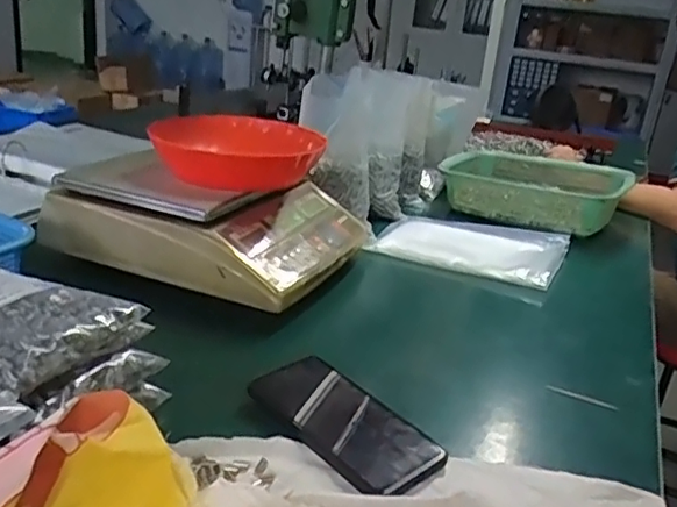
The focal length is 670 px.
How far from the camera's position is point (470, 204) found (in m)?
1.11

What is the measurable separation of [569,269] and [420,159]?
349 millimetres

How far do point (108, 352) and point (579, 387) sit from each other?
0.42 meters

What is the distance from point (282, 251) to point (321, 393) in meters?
0.23

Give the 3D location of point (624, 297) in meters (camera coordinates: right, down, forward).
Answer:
(0.372, 0.057, 0.869)

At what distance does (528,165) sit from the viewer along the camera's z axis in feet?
4.01

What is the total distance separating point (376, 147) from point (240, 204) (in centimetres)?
36.5

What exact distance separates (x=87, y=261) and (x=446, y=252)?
45.9cm

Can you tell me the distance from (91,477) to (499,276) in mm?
593

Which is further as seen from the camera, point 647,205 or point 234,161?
point 647,205

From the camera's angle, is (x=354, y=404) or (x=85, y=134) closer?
(x=354, y=404)

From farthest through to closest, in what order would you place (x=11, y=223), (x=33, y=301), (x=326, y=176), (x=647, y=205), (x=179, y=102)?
1. (x=179, y=102)
2. (x=647, y=205)
3. (x=326, y=176)
4. (x=11, y=223)
5. (x=33, y=301)

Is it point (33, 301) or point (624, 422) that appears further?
point (624, 422)

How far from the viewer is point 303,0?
1.53 meters

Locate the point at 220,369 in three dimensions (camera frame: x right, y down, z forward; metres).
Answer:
(-0.135, 0.132, 0.763)

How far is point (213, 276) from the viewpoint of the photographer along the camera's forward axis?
0.70 meters

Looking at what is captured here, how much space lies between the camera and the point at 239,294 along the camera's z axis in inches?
27.21

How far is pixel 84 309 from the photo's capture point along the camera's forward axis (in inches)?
19.24

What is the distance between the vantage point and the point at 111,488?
398mm

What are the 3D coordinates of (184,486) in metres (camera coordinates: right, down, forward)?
(-0.098, 0.148, 0.425)

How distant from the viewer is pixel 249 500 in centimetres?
41.6

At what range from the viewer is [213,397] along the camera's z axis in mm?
769

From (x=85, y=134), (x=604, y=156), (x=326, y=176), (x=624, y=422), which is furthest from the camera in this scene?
(x=604, y=156)
